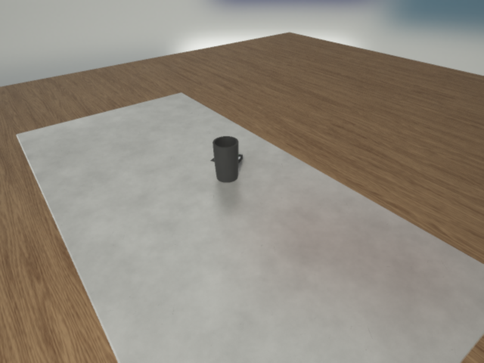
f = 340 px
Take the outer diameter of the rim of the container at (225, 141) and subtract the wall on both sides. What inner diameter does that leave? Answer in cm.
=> 4.5
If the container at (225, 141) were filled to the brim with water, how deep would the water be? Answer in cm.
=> 8.1
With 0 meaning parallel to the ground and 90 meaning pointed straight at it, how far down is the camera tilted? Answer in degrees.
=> 35
